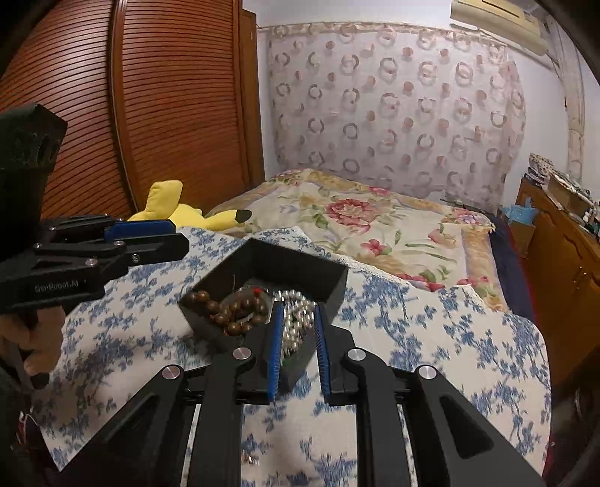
### Where along the depth axis is pixel (125, 282), counting from the camera?
Pixel (125, 282) sits 307 mm from the camera.

### I'm checking: the slatted wooden wardrobe at (149, 112) further than 400 mm from the camera?
Yes

### What's the camera depth reading for the blue-flowered white cloth at (431, 329)?
The blue-flowered white cloth at (431, 329) appears at a camera distance of 224 mm.

### Is it the black open box at (285, 262) or the flower-patterned bed at (375, 232) that's closer to the camera?
Depth-wise, of the black open box at (285, 262) and the flower-patterned bed at (375, 232), the nearer is the black open box.

### Find which of pixel (113, 287) and the yellow plush toy at (180, 211) lies farther from the camera.
In this photo, of pixel (113, 287) and the yellow plush toy at (180, 211), the more distant one is the yellow plush toy at (180, 211).

### is pixel (296, 139) behind pixel (113, 285) depth-wise
Yes

### depth of pixel (246, 155)
Pixel (246, 155) is at a depth of 1255 mm.

